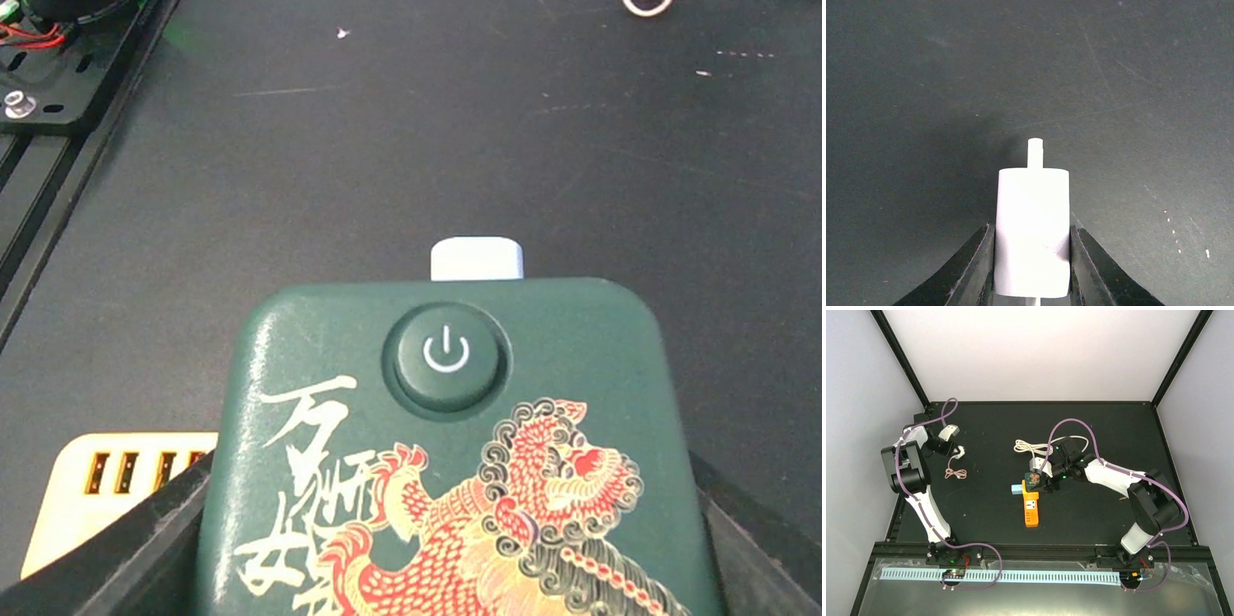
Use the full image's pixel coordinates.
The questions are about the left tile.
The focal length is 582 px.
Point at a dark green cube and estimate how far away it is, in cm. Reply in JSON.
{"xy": [448, 454], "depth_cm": 6.8}
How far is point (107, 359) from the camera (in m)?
0.235
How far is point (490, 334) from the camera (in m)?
0.073
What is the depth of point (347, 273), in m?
0.251
